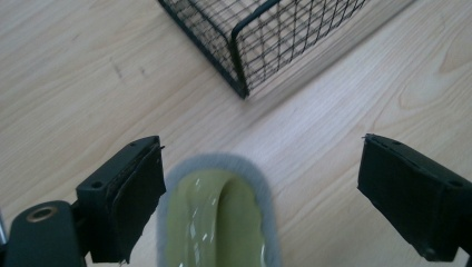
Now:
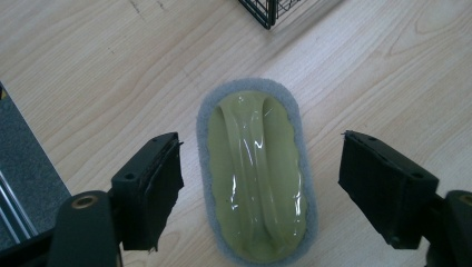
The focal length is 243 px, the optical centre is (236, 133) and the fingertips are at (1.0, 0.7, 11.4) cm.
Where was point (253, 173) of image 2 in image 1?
[199, 266]
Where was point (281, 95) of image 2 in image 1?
[250, 173]
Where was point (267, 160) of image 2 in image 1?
[217, 255]
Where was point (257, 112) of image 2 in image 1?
[213, 200]
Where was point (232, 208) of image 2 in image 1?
out of view
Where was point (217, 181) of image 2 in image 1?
out of view
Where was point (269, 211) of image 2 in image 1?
out of view
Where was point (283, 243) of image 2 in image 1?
out of view
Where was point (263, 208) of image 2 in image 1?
out of view
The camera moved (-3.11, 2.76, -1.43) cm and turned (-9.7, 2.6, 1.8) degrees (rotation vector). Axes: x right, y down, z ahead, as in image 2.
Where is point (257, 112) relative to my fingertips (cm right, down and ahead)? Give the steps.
Match in image 1: (213, 200)
Lens distortion: small
Without the rotation = (213, 200) rotated by (9.7, -2.6, -1.8) degrees = (204, 158)
Shift in x = 204 - 257 = -53 px
Pixels from centre = 204 - 236 = -32 px
Depth = (focal length * move right - pixels from centre * move ahead) / shift = (243 * (-3.11) - (-32) * (-1.43)) / (-53) = (-755.73 - 45.76) / (-53) = -801.49 / (-53) = 15.1 cm
Right of the camera = (x - centre x) * depth / focal length = (257 - 236) * 15.1 / 243 = 1.3 cm
Down from the camera = (y - centre y) * depth / focal length = (112 - 133) * 15.1 / 243 = -1.3 cm
From the fingertips = (right, down, depth) - fingertips = (1.3, -1.3, 15.1) - (1.0, 0.7, 11.4) = (0.3, -2.0, 3.7) cm
Between the fingers? no
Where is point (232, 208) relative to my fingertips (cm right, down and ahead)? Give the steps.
Match in image 1: out of view, so can't triangulate
Depth: about 15.7 cm
Right of the camera = (x - centre x) * depth / focal length = (232 - 236) * 15.7 / 243 = -0.3 cm
Down from the camera = (y - centre y) * depth / focal length = (208 - 133) * 15.7 / 243 = 4.8 cm
From the fingertips = (right, down, depth) - fingertips = (-0.3, 4.8, 15.7) - (1.0, 0.7, 11.4) = (-1.3, 4.1, 4.3) cm
Between the fingers? no
